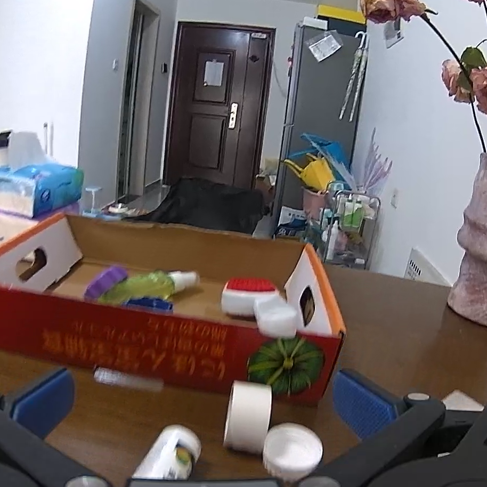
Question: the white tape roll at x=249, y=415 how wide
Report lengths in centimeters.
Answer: 3 cm

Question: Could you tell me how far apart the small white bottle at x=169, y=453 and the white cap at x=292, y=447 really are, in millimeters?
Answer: 85 mm

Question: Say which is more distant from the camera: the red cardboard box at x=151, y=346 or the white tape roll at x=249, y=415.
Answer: the red cardboard box

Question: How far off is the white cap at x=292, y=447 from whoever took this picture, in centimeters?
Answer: 25 cm

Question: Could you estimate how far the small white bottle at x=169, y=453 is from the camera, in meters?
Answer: 0.22 m

